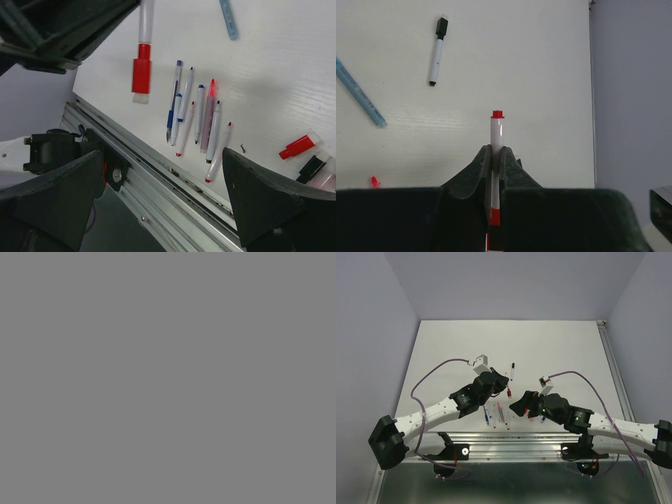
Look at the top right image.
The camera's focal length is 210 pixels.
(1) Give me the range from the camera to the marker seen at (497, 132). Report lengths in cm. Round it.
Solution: 14
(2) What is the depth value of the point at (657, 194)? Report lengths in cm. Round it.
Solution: 19
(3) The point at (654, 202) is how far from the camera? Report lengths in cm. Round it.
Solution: 19
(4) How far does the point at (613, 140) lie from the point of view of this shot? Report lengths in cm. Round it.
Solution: 68
